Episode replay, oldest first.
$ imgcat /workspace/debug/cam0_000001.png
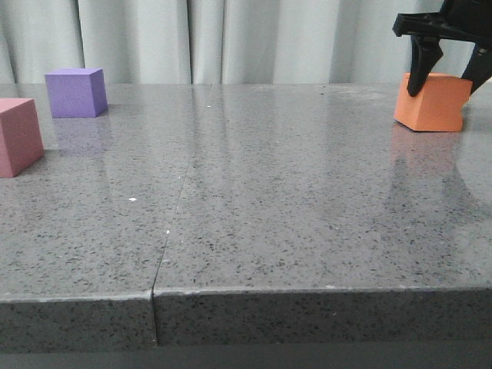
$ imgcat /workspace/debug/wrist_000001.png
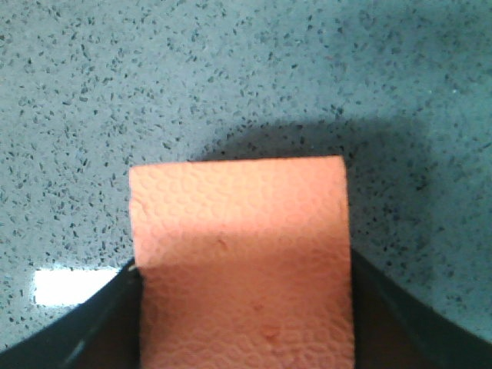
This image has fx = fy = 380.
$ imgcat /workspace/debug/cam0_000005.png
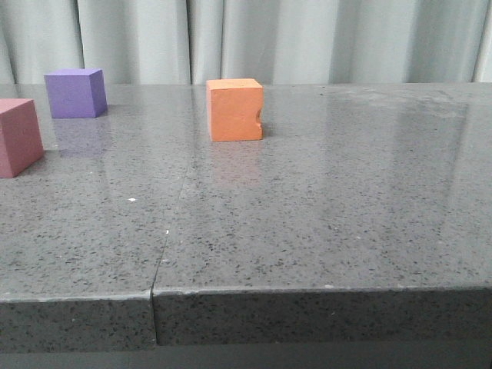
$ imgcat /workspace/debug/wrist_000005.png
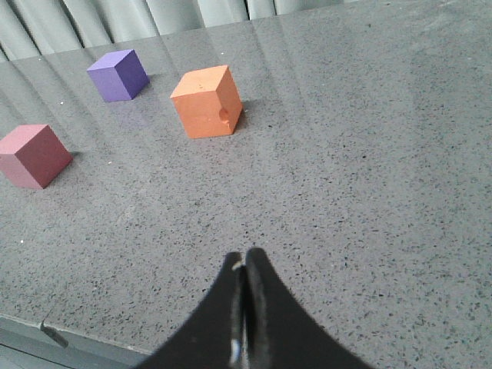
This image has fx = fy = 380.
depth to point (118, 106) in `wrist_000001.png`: 0.174 m
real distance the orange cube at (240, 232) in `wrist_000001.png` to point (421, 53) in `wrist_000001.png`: 0.120 m
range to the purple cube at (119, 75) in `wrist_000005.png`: 0.595 m
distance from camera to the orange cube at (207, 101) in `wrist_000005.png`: 0.432 m
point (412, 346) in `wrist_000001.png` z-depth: 0.068 m
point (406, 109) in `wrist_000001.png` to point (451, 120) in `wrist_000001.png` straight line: 0.019 m
